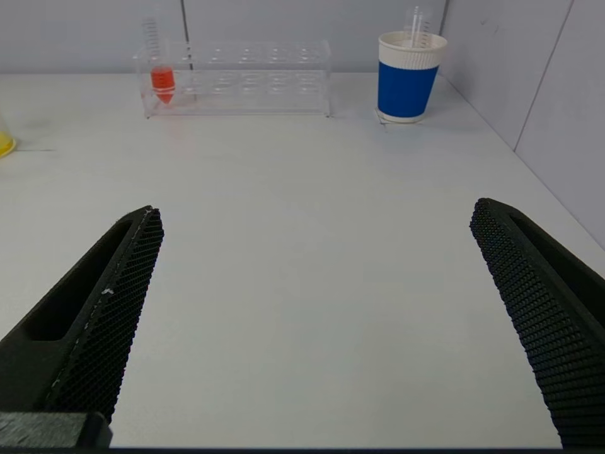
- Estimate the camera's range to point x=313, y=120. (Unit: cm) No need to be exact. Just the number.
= 52
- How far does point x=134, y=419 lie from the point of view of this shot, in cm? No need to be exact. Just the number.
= 21
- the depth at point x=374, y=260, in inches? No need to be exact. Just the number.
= 13
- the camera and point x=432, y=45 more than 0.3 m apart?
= yep
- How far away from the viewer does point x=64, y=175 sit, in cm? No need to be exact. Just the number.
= 41
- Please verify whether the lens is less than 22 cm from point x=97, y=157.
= nope
